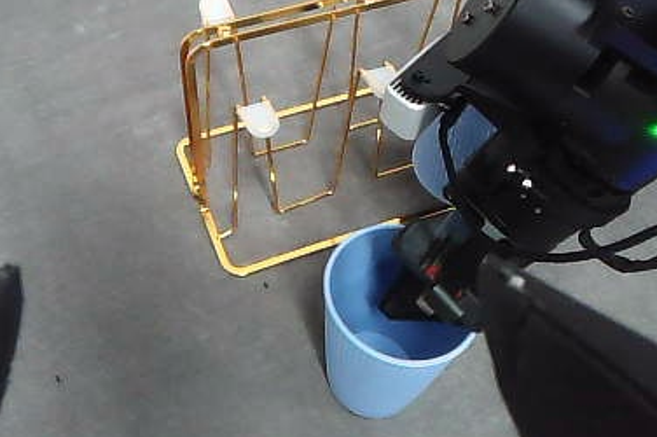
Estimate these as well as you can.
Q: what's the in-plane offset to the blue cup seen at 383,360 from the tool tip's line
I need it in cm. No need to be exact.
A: About 7 cm right and 18 cm down.
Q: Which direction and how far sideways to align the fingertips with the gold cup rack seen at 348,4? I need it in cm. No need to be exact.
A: Probably 6 cm right.
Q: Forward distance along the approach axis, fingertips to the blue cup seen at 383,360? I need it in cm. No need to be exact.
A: I'd say 22 cm.
